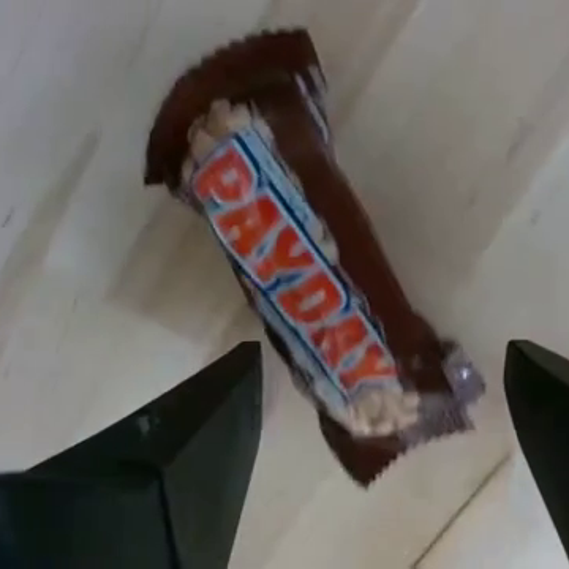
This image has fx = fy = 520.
The arm brings its fingertips to the candy bar at (305,308) by translating the gripper 1.9 centimetres left, 1.5 centimetres up and 0.3 centimetres back.
